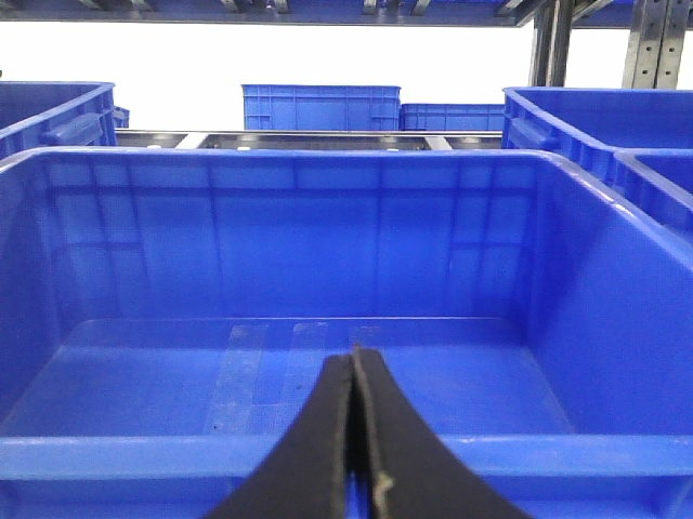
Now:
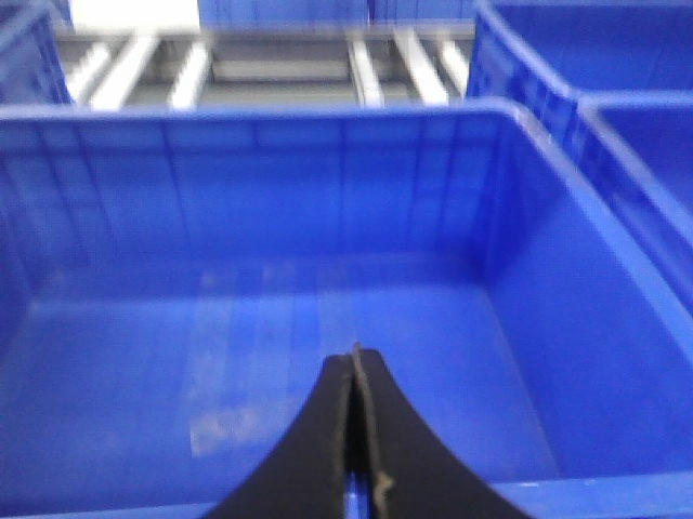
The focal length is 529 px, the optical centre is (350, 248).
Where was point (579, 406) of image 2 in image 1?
hidden
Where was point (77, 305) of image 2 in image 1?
[102, 350]
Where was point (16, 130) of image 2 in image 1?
[71, 168]
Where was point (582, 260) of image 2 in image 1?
[638, 279]
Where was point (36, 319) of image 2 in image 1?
[59, 361]
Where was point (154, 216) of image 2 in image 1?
[190, 261]
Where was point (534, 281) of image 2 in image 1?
[585, 322]
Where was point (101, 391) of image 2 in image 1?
[116, 432]
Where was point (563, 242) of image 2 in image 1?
[615, 268]
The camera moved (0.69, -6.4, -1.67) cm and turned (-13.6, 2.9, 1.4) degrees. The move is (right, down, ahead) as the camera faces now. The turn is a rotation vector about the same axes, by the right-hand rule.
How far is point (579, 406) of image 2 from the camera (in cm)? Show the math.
Match in image 1: hidden, so can't triangulate
Estimated depth: about 32.4 cm
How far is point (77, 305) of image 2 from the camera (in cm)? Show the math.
Match in image 1: (102, 350)
Lens distortion: small
With the camera's turn undone = (102, 350) rotated by (13.6, -2.9, -1.4) degrees = (75, 230)
Shift in y = 230 - 305 = -75 px
Pixels from centre = 230 - 248 = -18 px
Depth = (focal length * move down - pixels from centre * move ahead) / shift = (529 * (-6.4) - (-18) * (-1.67)) / (-75) = (-3385.6 - 30.06) / (-75) = -3415.66 / (-75) = 45.5 cm
